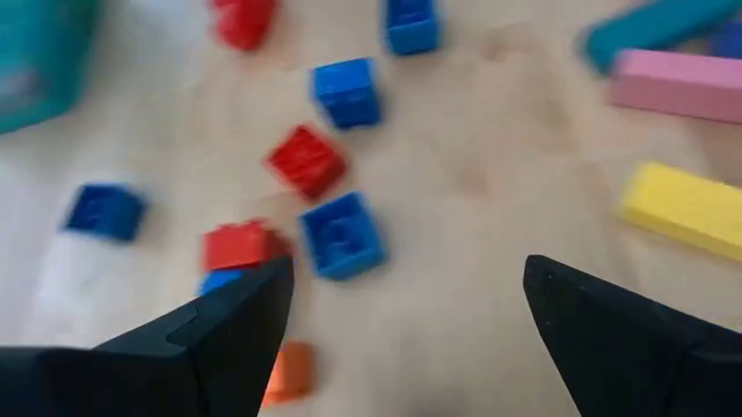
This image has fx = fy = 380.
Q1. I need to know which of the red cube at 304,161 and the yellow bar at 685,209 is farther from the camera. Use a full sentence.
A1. Looking at the red cube at 304,161 and the yellow bar at 685,209, the one further back is the red cube.

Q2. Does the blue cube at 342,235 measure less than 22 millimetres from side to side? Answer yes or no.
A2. No.

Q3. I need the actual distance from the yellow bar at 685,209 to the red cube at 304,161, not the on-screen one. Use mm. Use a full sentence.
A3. The distance from the yellow bar at 685,209 to the red cube at 304,161 is 172 millimetres.

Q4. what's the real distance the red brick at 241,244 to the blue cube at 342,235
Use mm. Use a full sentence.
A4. The distance from the red brick at 241,244 to the blue cube at 342,235 is 47 millimetres.

